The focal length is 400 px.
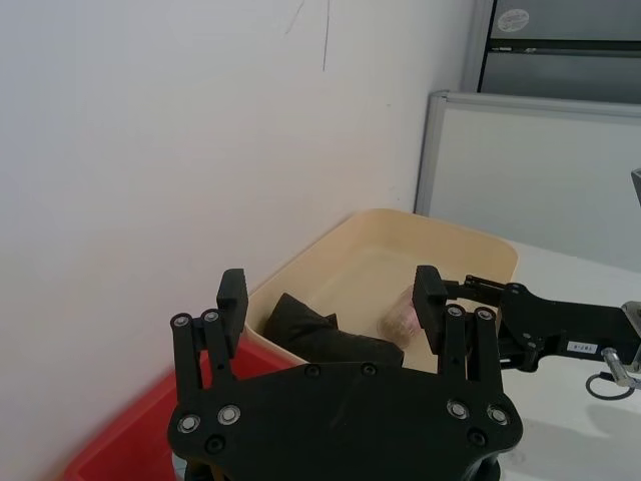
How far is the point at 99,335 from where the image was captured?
0.985 feet

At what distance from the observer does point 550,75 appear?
98.6cm

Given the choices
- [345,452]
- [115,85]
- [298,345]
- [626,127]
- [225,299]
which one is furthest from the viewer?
[626,127]

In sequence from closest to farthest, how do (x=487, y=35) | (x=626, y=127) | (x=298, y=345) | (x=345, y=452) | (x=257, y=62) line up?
1. (x=345, y=452)
2. (x=257, y=62)
3. (x=298, y=345)
4. (x=626, y=127)
5. (x=487, y=35)

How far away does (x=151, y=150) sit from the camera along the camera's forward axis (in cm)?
29.5

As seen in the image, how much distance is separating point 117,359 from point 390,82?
0.546 metres

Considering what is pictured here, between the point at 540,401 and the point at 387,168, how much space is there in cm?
44.3

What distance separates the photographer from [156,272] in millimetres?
335

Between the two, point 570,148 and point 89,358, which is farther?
point 570,148

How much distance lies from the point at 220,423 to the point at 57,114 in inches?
8.67

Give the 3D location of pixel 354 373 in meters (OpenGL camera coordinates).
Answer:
(0.010, -0.039, -0.115)

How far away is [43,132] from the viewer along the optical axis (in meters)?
0.228

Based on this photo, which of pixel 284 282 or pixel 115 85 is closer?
pixel 115 85

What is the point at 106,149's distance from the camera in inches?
10.41

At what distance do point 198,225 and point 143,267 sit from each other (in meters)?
0.063

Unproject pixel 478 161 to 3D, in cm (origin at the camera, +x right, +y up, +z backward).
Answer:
(33.8, 17.0, -83.6)

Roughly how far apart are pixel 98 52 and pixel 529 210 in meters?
0.826

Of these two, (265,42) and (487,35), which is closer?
(265,42)

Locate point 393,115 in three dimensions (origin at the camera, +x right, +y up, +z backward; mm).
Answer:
(127, 217, -680)

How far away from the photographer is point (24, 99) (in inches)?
8.47

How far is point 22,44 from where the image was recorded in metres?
0.207

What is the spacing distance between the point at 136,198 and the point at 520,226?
795mm

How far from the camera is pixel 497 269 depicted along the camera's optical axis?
2.014 feet
